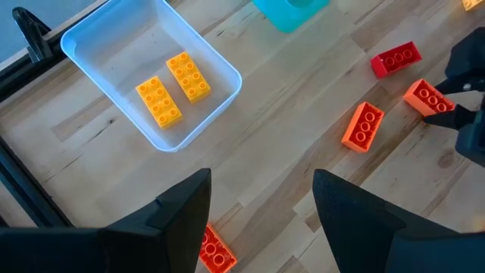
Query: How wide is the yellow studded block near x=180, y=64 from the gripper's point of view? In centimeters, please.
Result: Around 3.2 centimeters across.
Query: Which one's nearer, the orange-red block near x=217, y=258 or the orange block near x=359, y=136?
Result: The closer one is the orange-red block.
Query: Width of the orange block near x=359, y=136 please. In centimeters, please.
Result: That'd be about 3.7 centimeters.
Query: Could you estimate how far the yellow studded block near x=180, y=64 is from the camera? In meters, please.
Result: Roughly 0.331 meters.
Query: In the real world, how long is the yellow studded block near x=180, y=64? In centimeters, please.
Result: around 6.8 centimeters
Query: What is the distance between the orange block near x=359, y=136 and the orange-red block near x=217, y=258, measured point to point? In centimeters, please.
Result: About 24.8 centimeters, straight-line.
